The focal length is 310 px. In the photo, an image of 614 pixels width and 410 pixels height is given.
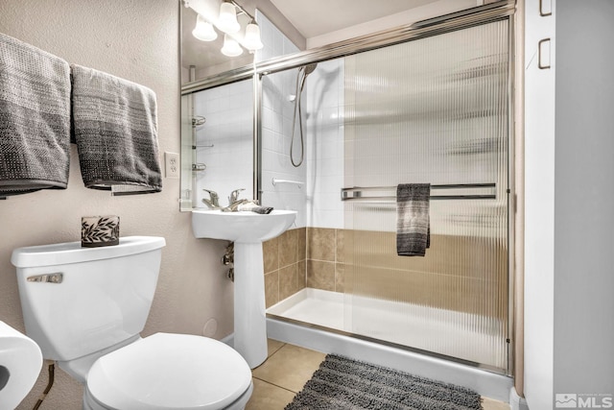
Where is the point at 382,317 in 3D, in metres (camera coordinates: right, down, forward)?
(0.40, 0.60, 1.64)

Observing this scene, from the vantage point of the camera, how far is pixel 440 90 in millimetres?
1471

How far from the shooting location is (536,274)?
1.04 m

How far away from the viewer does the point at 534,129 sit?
1067 mm

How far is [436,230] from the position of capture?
1.53 m

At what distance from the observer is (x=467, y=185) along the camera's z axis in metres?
1.43

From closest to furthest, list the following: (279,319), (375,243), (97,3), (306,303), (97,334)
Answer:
(97,334) < (97,3) < (375,243) < (279,319) < (306,303)

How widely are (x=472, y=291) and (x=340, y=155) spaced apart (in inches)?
51.1

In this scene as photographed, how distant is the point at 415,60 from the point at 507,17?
39 centimetres

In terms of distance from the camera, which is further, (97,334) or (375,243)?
(375,243)

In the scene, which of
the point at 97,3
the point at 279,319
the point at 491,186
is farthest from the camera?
the point at 279,319

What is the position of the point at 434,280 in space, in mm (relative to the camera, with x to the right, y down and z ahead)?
(642, 383, 1543)

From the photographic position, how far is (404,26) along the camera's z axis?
1.46 m

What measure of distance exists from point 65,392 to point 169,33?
59.7 inches

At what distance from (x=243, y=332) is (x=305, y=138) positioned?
1.55m

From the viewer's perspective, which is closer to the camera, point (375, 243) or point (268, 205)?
point (375, 243)

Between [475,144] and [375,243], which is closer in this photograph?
[475,144]

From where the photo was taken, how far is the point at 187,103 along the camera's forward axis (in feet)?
4.98

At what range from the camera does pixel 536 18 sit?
102 cm

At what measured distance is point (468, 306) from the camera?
144cm

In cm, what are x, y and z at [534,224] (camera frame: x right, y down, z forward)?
(80, 7, 107)

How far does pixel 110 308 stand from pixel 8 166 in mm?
502

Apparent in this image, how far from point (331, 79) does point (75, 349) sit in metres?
2.15
